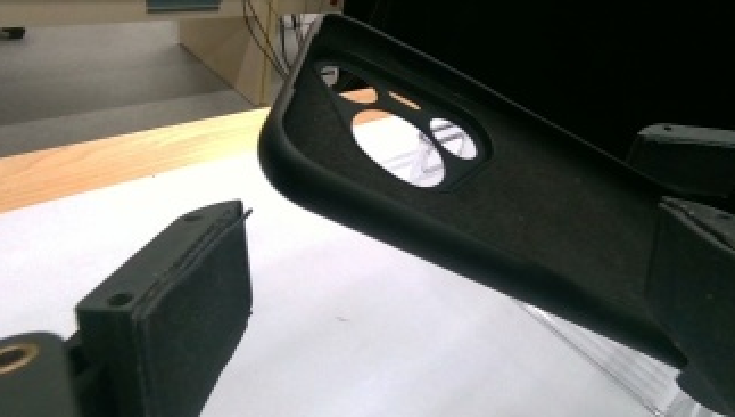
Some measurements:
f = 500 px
Operator: As seen in the photo, which lies farther from the camera: pixel (133, 365) or pixel (690, 140)?
Robot: Pixel (690, 140).
Operator: Of pixel (51, 368) and pixel (42, 238), which has the smaller depth?
Robot: Pixel (51, 368).
Operator: Give me the range from the camera to pixel (724, 374). Give it in centimeters.
Robot: 7.9 cm.
